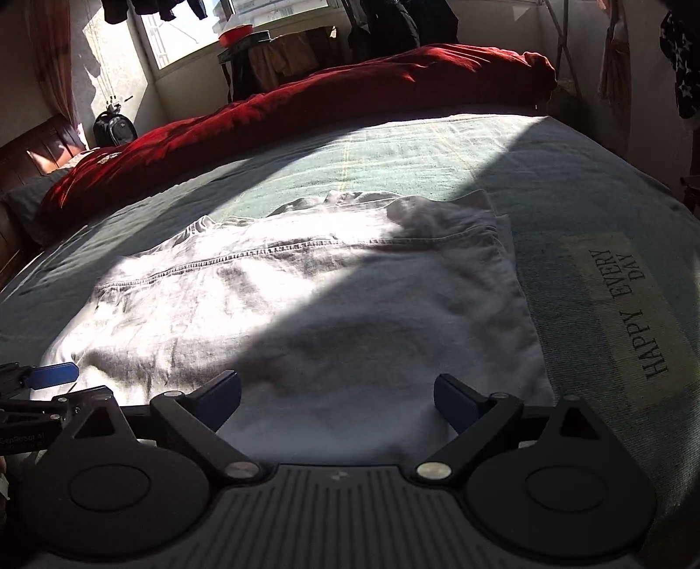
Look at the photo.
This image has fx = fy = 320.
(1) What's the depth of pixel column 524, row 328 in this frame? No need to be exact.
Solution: The camera is 17 cm from pixel column 524, row 328.
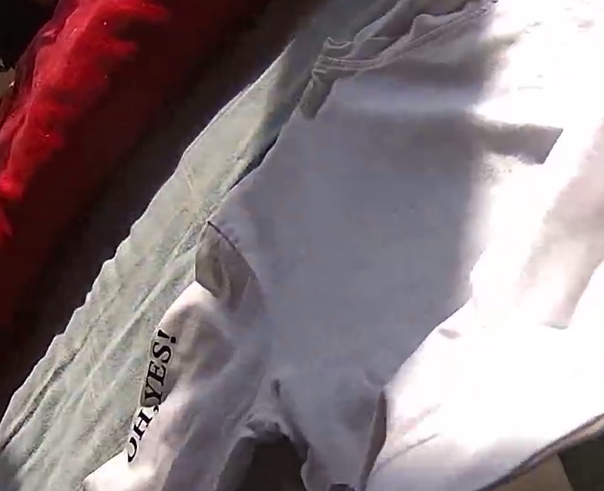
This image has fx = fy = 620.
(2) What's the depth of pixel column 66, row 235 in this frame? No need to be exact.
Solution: The camera is 61 cm from pixel column 66, row 235.
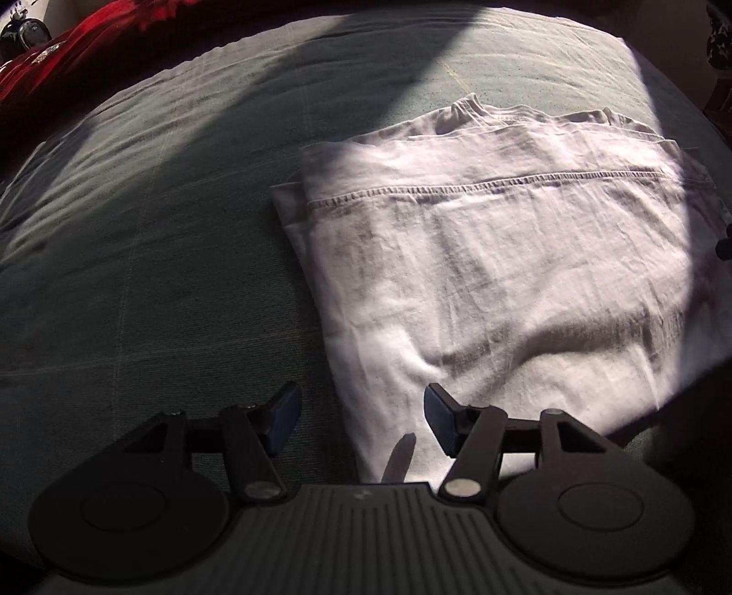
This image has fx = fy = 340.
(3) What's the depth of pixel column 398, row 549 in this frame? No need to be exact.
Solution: The camera is 5 cm from pixel column 398, row 549.
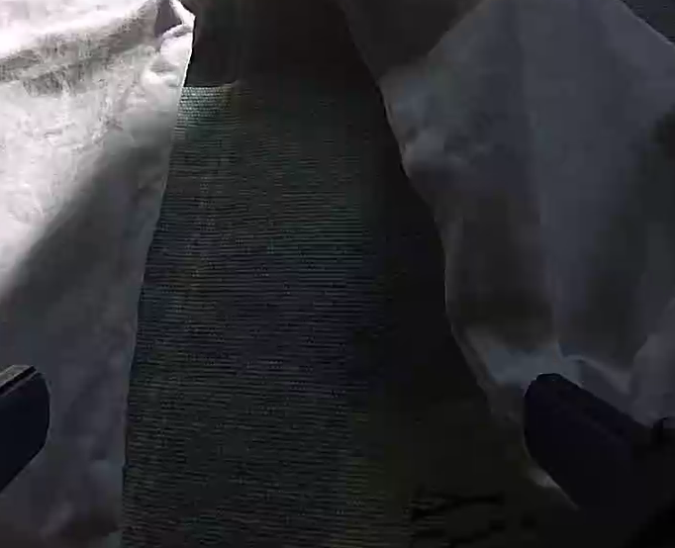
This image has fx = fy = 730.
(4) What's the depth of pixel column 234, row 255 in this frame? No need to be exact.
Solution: The camera is 22 cm from pixel column 234, row 255.
